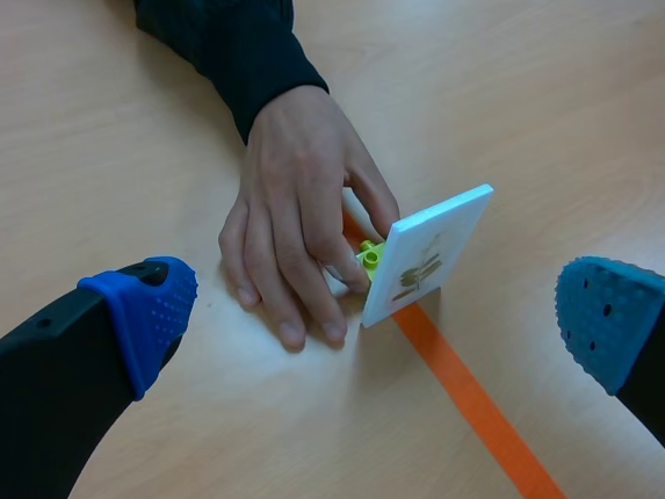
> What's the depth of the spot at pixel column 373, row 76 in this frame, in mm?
About 375mm from the camera.
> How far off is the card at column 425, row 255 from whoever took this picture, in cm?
22.9cm or so.
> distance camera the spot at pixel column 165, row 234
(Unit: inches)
It's roughly 11.0in from the lens.
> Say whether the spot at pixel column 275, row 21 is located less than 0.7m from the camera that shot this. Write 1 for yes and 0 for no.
1
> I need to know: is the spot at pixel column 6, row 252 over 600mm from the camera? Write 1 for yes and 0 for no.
0
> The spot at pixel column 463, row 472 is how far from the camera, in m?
It's roughly 0.232m from the lens.
